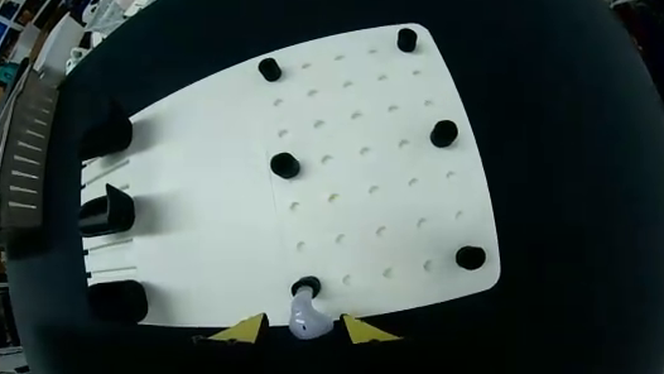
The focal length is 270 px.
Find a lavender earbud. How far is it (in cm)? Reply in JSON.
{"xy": [308, 317], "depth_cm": 9.7}
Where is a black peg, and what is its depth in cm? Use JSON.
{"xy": [311, 283], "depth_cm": 12.0}
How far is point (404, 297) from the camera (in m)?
0.118
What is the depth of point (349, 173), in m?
0.127
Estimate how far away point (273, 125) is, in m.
0.138
